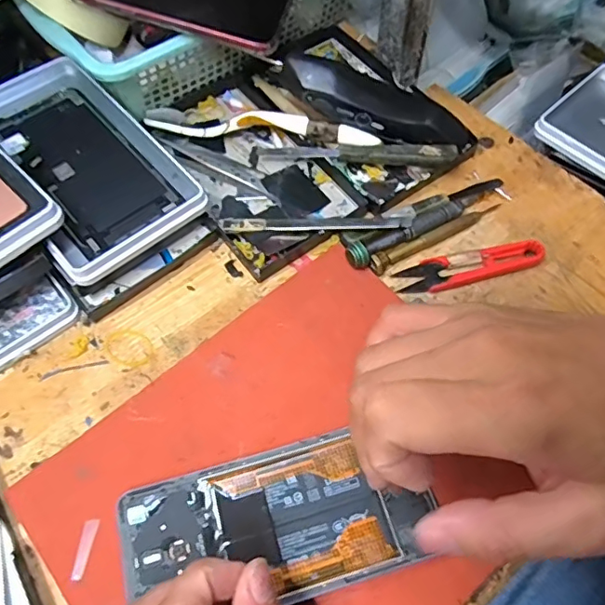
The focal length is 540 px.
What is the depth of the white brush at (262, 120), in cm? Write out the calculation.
Edges: (143, 123), (374, 135)
True size parallel to the image plane ≈ 17.8 cm
Apparent size = √((374 - 143)² + (135 - 123)²) = 231 px
Distance from the camera = focal length × true size / apparent size = 540 × 17.8 / 231 = 41.6 cm
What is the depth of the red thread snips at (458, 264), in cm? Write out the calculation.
Edges: (389, 277), (545, 248)
True size parallel to the image plane ≈ 10.8 cm
Apparent size = √((545 - 389)² + (277 - 248)²) = 159 px
Distance from the camera = focal length × true size / apparent size = 540 × 10.8 / 159 = 36.7 cm
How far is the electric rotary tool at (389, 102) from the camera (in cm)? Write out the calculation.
Edges: (282, 70), (475, 143)
True size parallel to the image plane ≈ 15.3 cm
Apparent size = √((475 - 282)² + (143 - 70)²) = 206 px
Distance from the camera = focal length × true size / apparent size = 540 × 15.3 / 206 = 40.1 cm
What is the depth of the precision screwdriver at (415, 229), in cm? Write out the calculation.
Edges: (348, 261), (499, 178)
True size parallel to the image plane ≈ 12.2 cm
Apparent size = √((499 - 348)² + (261 - 178)²) = 172 px
Distance from the camera = focal length × true size / apparent size = 540 × 12.2 / 172 = 38.3 cm
